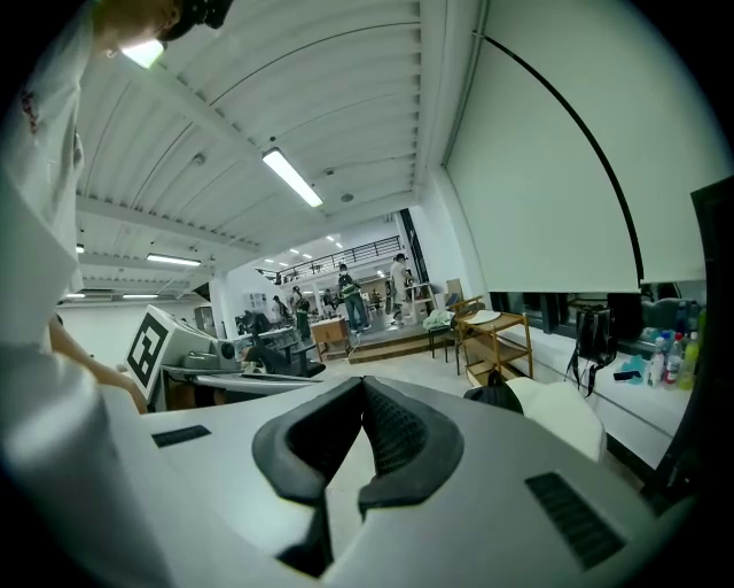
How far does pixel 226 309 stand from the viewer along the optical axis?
392.5 centimetres

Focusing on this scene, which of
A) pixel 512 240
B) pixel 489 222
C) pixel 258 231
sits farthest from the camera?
pixel 258 231

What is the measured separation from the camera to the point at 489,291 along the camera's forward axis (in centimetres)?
187.8

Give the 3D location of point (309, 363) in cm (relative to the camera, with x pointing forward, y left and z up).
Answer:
(180.7, 60.9, -81.4)

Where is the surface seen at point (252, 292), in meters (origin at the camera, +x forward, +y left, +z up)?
(4.396, 3.109, -0.048)

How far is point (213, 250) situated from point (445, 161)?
456.2 centimetres

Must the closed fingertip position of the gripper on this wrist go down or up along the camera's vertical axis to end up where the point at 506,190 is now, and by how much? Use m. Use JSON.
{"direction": "up", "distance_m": 0.891}

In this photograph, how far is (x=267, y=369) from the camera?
152.8 centimetres

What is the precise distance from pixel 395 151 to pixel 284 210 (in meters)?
2.10

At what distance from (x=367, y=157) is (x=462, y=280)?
216.9 cm

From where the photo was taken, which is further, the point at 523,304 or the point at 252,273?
the point at 252,273

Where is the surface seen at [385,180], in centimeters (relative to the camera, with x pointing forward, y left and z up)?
(270.7, -38.7, 190.3)

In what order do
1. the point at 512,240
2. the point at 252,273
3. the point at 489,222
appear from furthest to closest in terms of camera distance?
the point at 252,273 → the point at 489,222 → the point at 512,240

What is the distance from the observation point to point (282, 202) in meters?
2.59

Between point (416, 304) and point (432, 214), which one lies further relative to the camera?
point (416, 304)

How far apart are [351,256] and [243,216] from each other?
9.725 ft

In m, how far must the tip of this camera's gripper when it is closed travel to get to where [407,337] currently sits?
3.04

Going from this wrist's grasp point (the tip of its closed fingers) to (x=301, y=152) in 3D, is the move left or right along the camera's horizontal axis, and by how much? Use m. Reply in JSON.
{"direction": "left", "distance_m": 0.751}

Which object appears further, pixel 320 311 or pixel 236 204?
pixel 320 311

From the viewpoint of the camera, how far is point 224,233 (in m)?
2.82

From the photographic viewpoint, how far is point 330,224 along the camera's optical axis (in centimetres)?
356.0

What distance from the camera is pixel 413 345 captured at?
2750 millimetres

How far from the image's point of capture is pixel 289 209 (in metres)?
2.85

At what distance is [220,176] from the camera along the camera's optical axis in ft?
5.12

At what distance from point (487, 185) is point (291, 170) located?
2021 mm

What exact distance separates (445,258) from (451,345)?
1.40 metres

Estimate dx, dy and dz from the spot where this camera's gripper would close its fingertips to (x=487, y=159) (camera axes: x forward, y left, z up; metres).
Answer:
(1.027, -1.124, 1.234)
